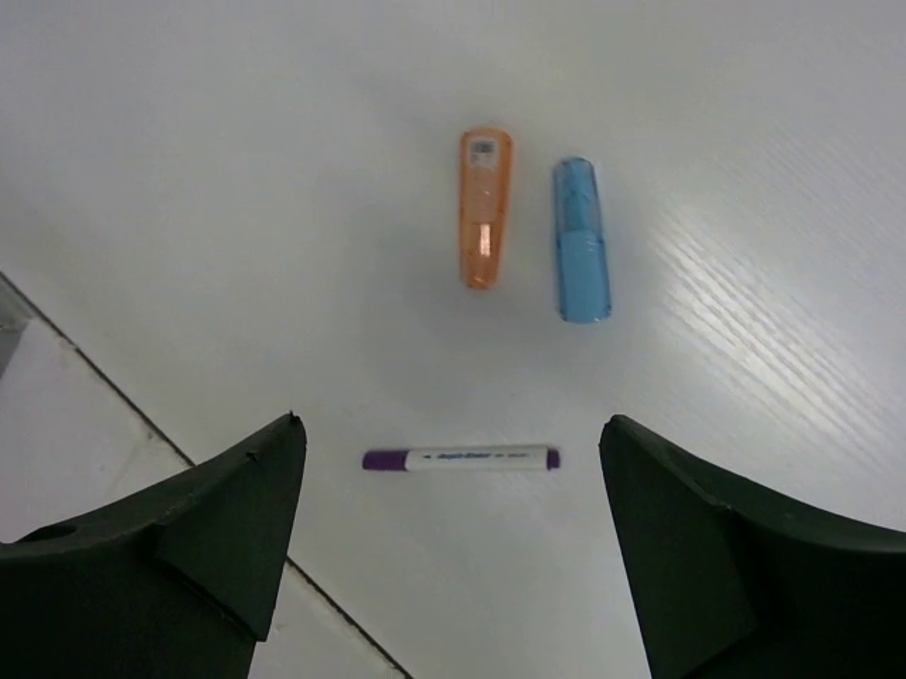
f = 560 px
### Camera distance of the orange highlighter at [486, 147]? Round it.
roughly 11 inches

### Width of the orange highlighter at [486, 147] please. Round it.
roughly 1 inch

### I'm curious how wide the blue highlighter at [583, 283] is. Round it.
roughly 1 inch

